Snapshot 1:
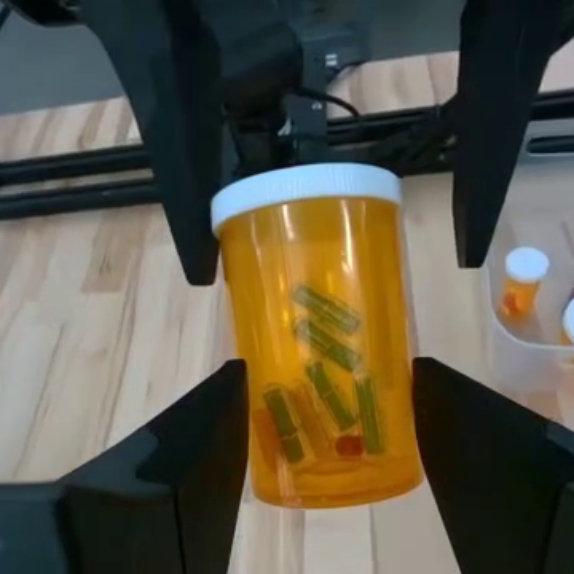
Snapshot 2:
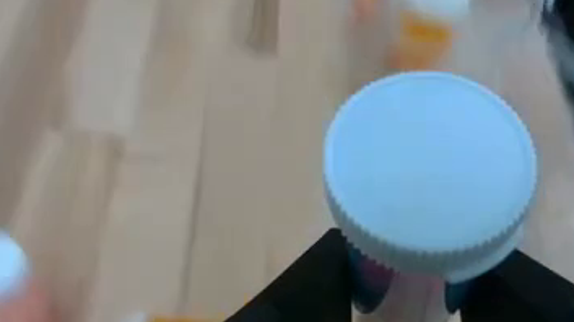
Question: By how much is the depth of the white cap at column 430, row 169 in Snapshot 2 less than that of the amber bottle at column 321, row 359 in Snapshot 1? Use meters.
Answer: 0.039m

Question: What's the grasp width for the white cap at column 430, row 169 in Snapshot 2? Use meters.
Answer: 0.025m

